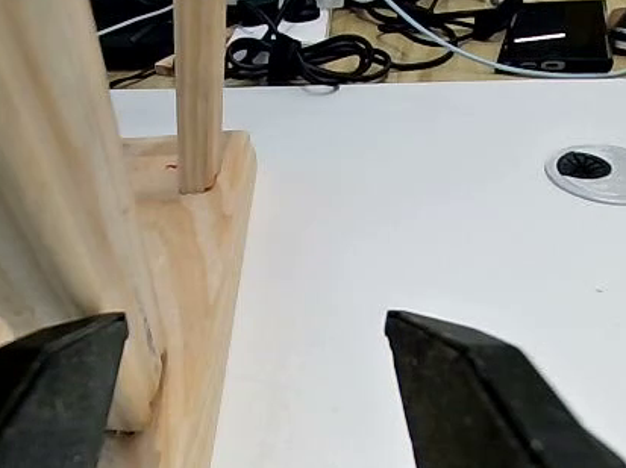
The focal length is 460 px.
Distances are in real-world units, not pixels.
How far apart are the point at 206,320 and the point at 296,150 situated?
0.578 feet

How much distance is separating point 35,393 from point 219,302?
129mm

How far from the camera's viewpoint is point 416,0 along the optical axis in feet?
1.961

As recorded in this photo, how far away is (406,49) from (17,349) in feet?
1.537

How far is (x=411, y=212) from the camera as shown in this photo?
0.866 ft

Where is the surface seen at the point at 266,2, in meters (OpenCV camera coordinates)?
(-0.048, -0.224, 0.483)

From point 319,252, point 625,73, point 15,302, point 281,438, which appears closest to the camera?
point 15,302

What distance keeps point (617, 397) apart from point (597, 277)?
63 millimetres

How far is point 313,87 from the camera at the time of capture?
40.4cm

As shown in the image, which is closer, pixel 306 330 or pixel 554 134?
pixel 306 330

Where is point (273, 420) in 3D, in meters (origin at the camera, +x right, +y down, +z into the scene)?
(-0.015, 0.070, 0.166)

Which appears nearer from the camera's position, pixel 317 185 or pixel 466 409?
pixel 466 409

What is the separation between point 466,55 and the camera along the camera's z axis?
449mm

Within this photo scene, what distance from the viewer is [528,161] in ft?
0.974

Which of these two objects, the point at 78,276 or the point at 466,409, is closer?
the point at 466,409

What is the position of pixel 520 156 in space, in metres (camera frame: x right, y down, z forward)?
(0.122, -0.044, 0.300)

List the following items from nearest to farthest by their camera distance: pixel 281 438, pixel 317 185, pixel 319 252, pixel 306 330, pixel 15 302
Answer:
pixel 15 302, pixel 281 438, pixel 306 330, pixel 319 252, pixel 317 185

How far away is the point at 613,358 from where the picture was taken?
7.30 inches

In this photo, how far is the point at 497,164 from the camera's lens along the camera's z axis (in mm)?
296

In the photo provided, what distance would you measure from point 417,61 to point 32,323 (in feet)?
1.386

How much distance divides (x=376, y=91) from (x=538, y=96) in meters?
0.112

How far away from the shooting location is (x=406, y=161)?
0.305m

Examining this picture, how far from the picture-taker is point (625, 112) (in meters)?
0.335
